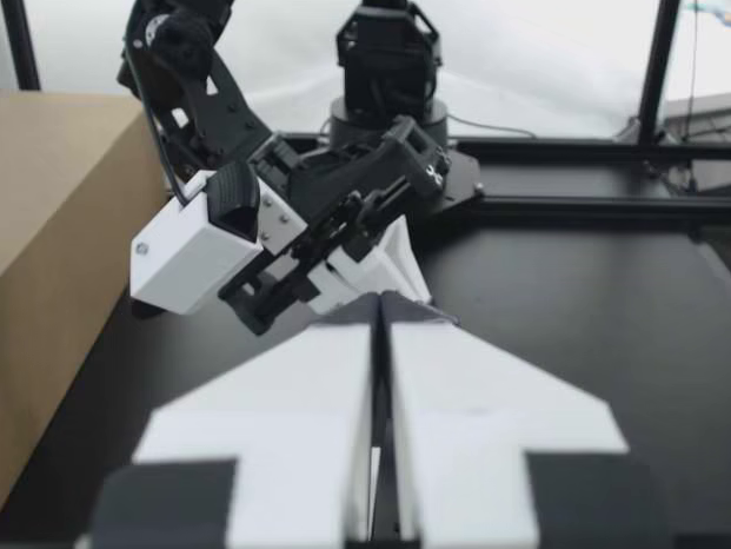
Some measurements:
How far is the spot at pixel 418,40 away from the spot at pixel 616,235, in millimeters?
approximately 270 millimeters

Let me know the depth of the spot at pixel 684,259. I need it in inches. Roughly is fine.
approximately 27 inches

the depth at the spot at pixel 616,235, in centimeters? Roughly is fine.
approximately 73 centimeters

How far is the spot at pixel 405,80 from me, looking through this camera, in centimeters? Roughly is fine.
approximately 69 centimeters

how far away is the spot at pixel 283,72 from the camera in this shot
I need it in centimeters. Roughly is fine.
approximately 103 centimeters

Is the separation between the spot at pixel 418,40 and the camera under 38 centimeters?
no

